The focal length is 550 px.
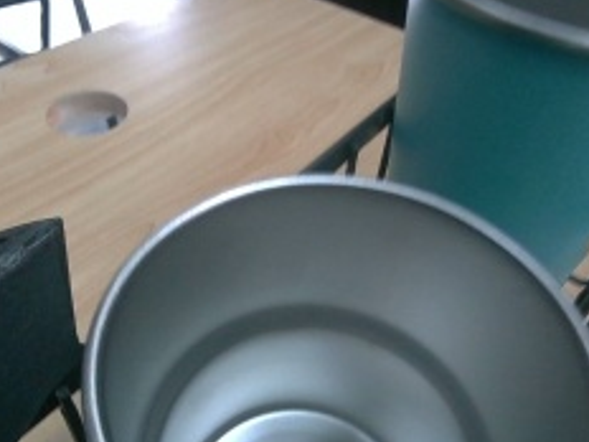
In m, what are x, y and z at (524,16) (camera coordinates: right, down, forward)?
(0.045, -0.040, 0.108)

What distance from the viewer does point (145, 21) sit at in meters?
0.43

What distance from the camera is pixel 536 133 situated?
12.1cm

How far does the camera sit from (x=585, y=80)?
10.9 centimetres

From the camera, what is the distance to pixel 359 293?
0.12 metres

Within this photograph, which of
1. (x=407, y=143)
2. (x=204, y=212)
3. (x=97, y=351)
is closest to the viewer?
(x=97, y=351)

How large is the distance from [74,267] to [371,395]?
171 mm

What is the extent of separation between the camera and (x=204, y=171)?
308 mm

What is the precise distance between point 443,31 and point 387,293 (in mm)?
59

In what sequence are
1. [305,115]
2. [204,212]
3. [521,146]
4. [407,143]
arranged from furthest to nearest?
[305,115] > [407,143] > [521,146] > [204,212]

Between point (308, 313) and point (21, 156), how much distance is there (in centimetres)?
24.2

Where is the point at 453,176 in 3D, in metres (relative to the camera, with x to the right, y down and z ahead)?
(0.040, -0.011, 0.142)

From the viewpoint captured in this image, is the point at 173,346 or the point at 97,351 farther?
the point at 173,346

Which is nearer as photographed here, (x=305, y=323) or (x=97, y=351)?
(x=97, y=351)

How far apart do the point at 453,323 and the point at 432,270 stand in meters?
0.01

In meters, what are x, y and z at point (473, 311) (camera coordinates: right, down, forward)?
(0.036, 0.018, 0.112)

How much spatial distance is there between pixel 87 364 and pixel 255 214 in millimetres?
51

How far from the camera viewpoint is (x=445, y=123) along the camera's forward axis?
0.14 meters

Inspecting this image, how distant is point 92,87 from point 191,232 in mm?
295

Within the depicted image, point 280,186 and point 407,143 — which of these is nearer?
point 280,186

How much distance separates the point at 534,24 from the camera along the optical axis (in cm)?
10.7

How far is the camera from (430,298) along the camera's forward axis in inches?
4.66

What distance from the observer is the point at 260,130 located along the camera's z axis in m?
0.34
